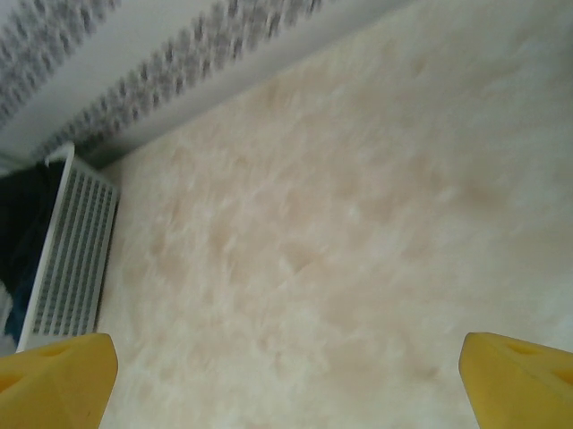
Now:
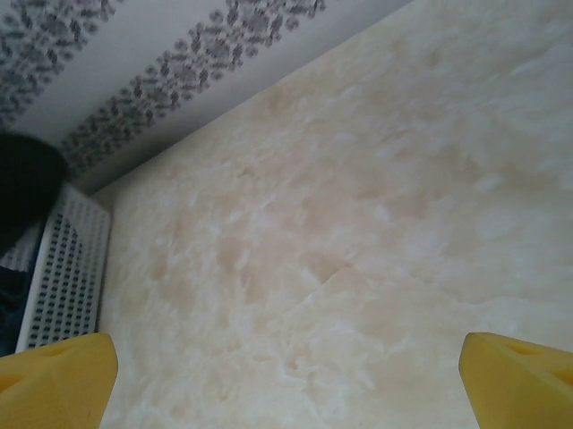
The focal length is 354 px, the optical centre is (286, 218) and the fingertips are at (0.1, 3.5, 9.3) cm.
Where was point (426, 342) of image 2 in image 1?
[377, 333]
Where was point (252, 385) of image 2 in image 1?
[229, 358]
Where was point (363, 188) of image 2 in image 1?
[340, 187]
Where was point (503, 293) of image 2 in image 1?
[447, 296]
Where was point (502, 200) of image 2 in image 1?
[458, 212]
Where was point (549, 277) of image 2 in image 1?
[488, 285]
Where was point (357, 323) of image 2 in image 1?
[321, 311]
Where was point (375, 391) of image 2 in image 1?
[330, 373]
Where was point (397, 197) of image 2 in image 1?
[369, 200]
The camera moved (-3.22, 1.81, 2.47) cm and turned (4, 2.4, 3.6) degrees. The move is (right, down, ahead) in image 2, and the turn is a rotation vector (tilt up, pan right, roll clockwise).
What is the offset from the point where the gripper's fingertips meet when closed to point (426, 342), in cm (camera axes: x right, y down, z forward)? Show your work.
In image 1: (377, 333)
Lens distortion: small
Corrected for the turn = (377, 333) rotated by (-4, -2.4, -3.6) degrees = (371, 354)
Disparity in x = 371 - 426 = -55 px
Pixels from centre = 371 - 286 = 85 px
Depth = (focal length * move right - pixels from centre * move ahead) / disparity = (354 * (-3.22) - 85 * 2.47) / (-55) = (-1139.88 - 209.95) / (-55) = -1349.83 / (-55) = 24.5 cm
Right of the camera ≈ 9.8 cm
Down from the camera ≈ 8.7 cm
From the fingertips = (right, down, depth) - fingertips = (9.8, 8.7, 24.5) - (0.1, 3.5, 9.3) = (9.7, 5.2, 15.2) cm
If I closed now, would that point be between the fingertips? no
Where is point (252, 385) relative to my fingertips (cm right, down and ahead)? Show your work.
In image 1: (229, 358)
Lens distortion: small
Corrected for the turn = (229, 358) rotated by (-4, -2.4, -3.6) degrees = (222, 393)
Disparity in x = 222 - 252 = -30 px
Pixels from centre = 222 - 286 = -64 px
Depth = (focal length * move right - pixels from centre * move ahead) / disparity = (354 * (-3.22) - (-64) * 2.47) / (-30) = (-1139.88 - (-158.08)) / (-30) = -981.8 / (-30) = 32.7 cm
Right of the camera ≈ -3.1 cm
Down from the camera ≈ 15.6 cm
From the fingertips = (right, down, depth) - fingertips = (-3.1, 15.6, 32.7) - (0.1, 3.5, 9.3) = (-3.2, 12.1, 23.4) cm
If I closed now, would that point be between the fingertips? no
